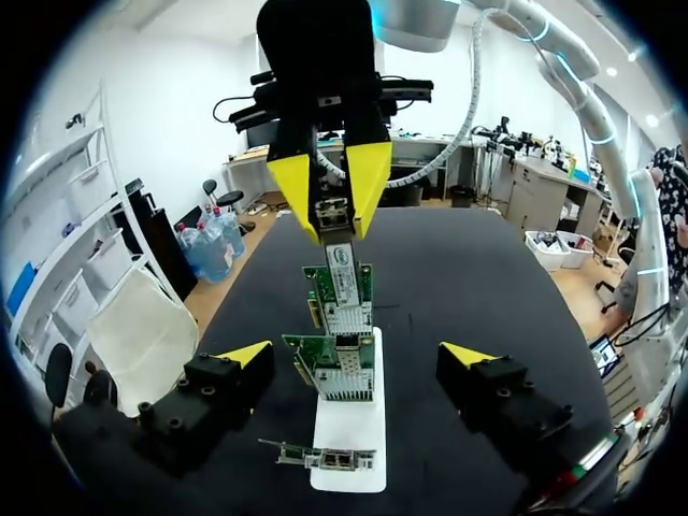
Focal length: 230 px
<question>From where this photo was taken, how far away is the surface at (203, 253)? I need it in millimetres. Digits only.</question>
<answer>1496</answer>
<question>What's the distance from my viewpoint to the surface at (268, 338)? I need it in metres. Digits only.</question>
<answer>0.319</answer>
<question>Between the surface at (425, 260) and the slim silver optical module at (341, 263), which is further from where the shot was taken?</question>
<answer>surface at (425, 260)</answer>
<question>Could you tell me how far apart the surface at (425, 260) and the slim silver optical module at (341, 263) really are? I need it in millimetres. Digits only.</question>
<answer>346</answer>
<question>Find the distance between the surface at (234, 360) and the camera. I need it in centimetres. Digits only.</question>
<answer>7.3</answer>
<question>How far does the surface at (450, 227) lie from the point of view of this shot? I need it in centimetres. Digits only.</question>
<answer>53.7</answer>
